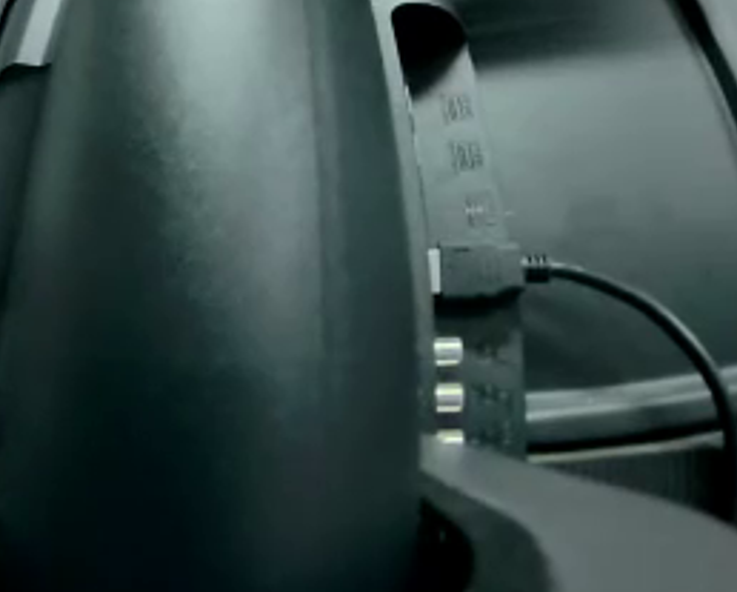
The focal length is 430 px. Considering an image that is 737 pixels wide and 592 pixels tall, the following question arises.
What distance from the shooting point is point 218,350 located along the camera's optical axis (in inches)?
2.49

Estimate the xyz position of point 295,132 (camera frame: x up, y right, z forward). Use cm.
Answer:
(2.8, -1.1, 7.1)

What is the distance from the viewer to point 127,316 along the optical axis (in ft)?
0.200

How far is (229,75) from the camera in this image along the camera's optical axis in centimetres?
6.7

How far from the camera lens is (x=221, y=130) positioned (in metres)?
0.066

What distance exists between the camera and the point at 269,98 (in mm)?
69

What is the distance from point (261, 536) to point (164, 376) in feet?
0.096

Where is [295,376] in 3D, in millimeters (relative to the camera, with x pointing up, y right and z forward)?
(-13, -11, 68)

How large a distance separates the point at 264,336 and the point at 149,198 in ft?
0.097

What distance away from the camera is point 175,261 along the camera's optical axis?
63mm

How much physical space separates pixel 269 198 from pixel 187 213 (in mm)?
14

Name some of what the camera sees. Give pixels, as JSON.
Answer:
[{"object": "cable", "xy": [678, 336]}, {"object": "screen", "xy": [704, 121]}]

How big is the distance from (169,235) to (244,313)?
0.68 inches

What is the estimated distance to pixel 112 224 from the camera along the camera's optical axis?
62 mm

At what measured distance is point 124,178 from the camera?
6.3cm
